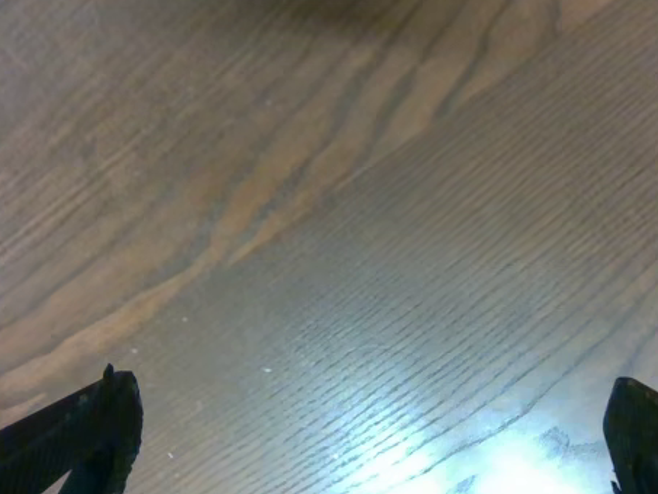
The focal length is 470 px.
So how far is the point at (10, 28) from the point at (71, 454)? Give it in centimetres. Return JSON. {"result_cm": 28.6}
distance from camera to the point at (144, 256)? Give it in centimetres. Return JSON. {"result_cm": 28.3}
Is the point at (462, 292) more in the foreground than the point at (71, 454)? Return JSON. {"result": false}
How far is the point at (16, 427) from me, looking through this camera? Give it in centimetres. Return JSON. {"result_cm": 7.3}
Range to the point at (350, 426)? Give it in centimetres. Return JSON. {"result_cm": 27.8}
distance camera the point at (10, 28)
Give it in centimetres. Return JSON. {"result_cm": 27.7}
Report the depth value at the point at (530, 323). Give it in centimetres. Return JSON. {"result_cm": 25.6}
